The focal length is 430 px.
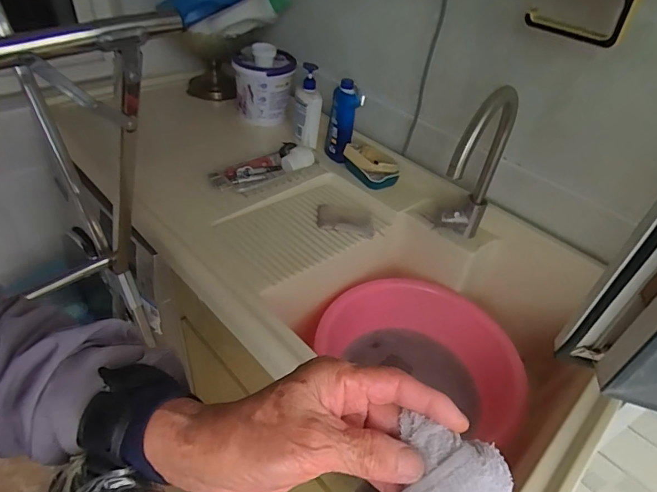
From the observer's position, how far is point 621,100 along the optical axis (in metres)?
0.735

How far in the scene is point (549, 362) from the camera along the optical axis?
2.883 ft

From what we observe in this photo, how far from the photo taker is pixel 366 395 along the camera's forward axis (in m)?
0.249

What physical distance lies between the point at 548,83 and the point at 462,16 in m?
0.234

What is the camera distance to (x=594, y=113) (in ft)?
2.494

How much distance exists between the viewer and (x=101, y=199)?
2.963 feet

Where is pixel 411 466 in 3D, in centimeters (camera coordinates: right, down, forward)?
(4.6, 12.1, 23.6)

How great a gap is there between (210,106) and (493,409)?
102.1 centimetres

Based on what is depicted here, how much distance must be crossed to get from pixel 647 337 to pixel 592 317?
4.9cm

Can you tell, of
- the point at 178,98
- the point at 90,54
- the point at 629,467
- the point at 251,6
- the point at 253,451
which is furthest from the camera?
the point at 178,98

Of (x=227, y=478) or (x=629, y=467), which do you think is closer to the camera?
(x=227, y=478)

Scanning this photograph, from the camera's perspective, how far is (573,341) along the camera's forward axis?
360 millimetres

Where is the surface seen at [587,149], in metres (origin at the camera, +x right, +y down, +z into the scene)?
(0.481, -0.180, 0.797)

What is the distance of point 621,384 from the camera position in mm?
314

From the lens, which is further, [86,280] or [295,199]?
[295,199]

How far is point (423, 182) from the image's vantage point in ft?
3.198

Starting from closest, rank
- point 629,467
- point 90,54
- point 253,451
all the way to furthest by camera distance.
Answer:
1. point 253,451
2. point 90,54
3. point 629,467

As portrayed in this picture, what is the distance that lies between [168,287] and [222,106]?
1.900ft

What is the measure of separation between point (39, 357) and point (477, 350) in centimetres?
70.7

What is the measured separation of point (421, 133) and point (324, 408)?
86.9cm

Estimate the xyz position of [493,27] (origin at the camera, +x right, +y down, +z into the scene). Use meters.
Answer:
(0.327, -0.434, 0.851)

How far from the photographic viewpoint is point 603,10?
26.10 inches

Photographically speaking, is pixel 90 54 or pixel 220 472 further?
pixel 90 54
